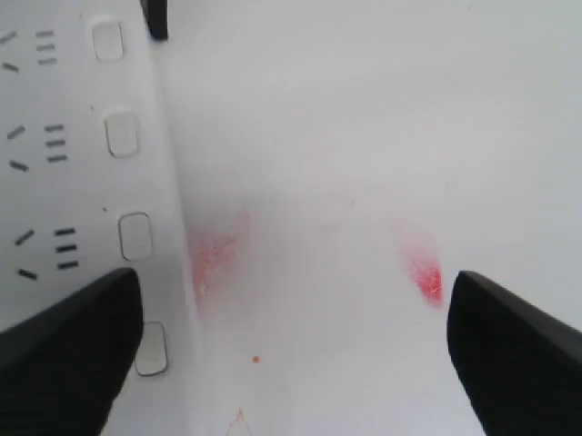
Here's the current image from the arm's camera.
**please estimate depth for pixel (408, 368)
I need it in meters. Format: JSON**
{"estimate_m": 0.205}

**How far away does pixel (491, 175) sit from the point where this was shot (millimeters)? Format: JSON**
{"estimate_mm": 227}

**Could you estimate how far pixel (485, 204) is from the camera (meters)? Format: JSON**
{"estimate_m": 0.223}

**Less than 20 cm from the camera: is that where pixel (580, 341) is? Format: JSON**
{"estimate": true}

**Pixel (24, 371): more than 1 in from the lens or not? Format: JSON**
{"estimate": true}

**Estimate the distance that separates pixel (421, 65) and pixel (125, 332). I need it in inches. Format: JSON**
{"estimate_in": 7.6}

